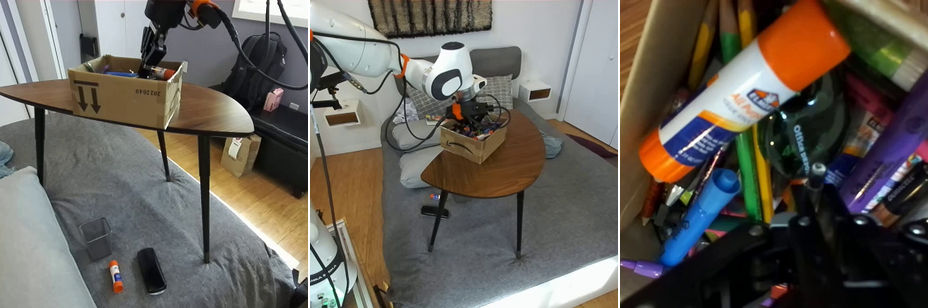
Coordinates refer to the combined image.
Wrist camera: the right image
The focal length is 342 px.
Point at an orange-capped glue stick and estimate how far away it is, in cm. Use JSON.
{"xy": [744, 93], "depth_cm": 13.1}
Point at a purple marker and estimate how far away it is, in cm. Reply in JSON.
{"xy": [904, 135], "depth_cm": 15.4}
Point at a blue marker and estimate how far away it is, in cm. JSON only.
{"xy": [700, 216], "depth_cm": 20.4}
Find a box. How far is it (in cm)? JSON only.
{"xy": [626, 125], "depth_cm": 14.2}
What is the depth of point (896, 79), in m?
0.156
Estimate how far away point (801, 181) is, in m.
0.184
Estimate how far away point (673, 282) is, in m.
0.094
